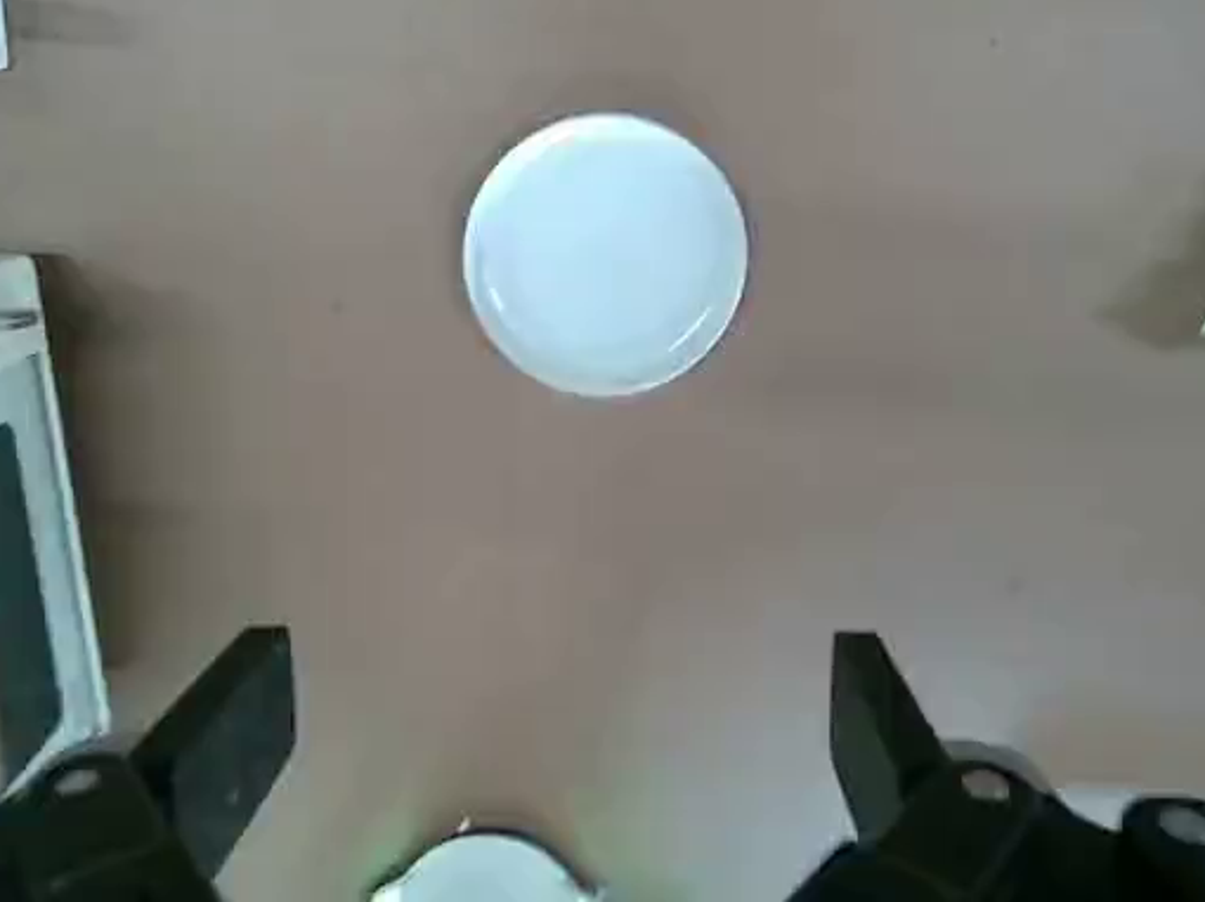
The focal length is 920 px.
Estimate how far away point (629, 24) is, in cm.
58.1
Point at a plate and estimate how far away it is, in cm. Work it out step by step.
Location: (603, 230)
Endpoints: (464, 255), (747, 255)
Size in pixels = 747 - 464 = 283 px
True size ≈ 18.6 cm
Distance from the camera = focal length × true size / size in pixels = 920 × 18.6 / 283 = 60.5 cm
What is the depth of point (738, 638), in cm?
69.8
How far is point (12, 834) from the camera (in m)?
0.091
